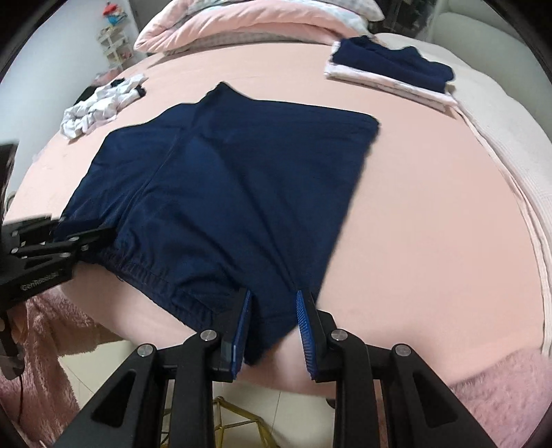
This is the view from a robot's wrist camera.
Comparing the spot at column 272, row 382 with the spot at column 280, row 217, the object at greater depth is the spot at column 280, row 217.
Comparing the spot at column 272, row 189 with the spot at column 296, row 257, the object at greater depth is the spot at column 272, row 189.
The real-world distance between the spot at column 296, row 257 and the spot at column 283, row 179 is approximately 6.9 cm.
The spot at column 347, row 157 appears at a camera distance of 17.8 cm.
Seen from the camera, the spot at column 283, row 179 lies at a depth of 17.0 cm.
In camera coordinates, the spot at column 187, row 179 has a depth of 18.1 cm.
